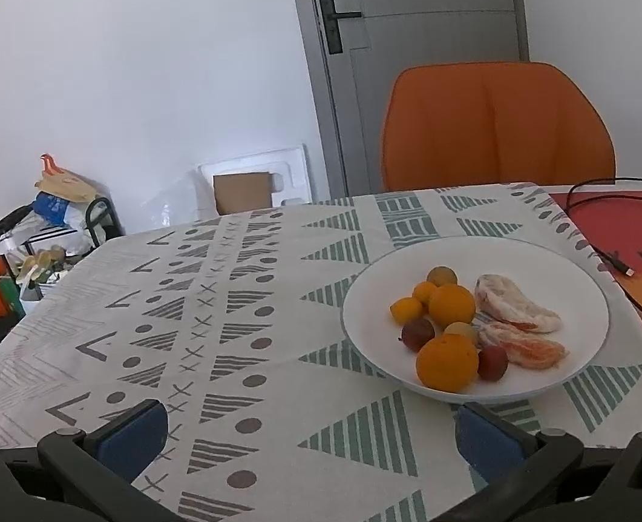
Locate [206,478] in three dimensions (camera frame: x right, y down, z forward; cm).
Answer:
(-7.3, 13.8, 25.8)

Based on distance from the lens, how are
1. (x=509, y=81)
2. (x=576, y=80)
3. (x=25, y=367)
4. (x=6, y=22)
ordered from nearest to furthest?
1. (x=25, y=367)
2. (x=509, y=81)
3. (x=576, y=80)
4. (x=6, y=22)

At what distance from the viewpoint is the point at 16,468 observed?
0.069m

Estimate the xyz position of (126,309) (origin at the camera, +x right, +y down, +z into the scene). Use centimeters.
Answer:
(-21.0, 5.0, 45.6)

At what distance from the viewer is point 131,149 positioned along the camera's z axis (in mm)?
1813

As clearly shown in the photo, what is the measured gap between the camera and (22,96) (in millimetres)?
1685

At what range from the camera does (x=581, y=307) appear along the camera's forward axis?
30.8 cm

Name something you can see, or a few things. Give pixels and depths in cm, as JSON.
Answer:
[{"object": "patterned tablecloth", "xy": [236, 320], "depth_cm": 41.6}, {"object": "white plate", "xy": [593, 314], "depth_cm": 29.0}, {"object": "orange chair", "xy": [496, 126], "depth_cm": 82.0}, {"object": "grey door", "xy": [417, 17], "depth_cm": 151.5}]

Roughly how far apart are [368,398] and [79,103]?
6.421 ft

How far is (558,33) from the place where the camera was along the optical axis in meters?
1.247

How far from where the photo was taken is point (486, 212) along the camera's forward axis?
525 mm

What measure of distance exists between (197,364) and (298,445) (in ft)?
0.433

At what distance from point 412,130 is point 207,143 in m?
1.214

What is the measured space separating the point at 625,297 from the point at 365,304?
0.226 meters

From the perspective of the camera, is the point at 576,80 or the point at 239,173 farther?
the point at 239,173

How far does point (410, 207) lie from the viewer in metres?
0.574

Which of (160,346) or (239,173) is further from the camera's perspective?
(239,173)

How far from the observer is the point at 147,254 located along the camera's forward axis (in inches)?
23.53
